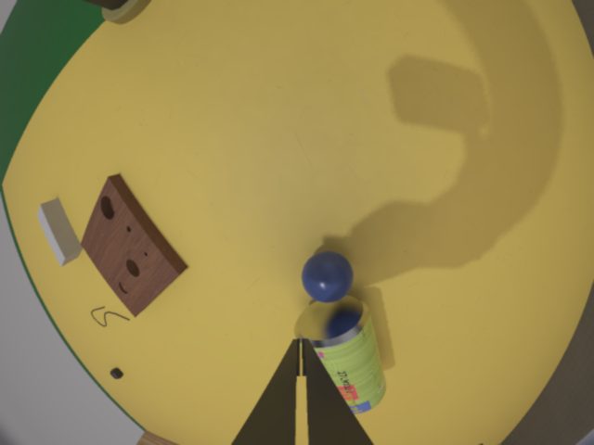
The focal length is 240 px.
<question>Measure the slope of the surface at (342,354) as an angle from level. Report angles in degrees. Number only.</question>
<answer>15</answer>
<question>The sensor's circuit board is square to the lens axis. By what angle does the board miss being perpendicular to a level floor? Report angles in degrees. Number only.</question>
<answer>69</answer>
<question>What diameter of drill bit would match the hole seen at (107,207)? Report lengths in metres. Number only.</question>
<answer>0.029</answer>
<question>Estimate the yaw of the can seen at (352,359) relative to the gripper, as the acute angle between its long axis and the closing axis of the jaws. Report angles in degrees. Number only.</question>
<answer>71</answer>
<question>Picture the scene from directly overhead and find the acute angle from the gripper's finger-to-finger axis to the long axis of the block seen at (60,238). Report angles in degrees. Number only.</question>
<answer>58</answer>
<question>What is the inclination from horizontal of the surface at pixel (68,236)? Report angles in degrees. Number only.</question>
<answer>90</answer>
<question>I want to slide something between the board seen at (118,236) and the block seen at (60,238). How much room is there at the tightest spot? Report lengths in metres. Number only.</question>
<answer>0.036</answer>
